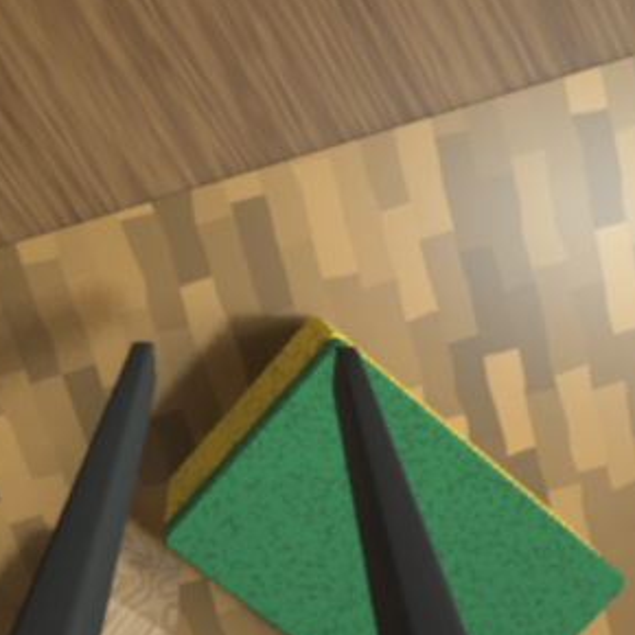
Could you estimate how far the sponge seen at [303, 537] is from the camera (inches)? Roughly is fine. It's 6 in away.
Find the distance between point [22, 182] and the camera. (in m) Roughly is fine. Point [22, 182] sits about 0.15 m away.
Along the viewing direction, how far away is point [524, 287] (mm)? Depth: 180 mm.
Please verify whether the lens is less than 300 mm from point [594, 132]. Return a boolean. true
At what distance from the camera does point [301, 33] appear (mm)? Estimated at 154 mm.
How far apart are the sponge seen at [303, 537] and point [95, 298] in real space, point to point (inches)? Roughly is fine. 3 in or so.
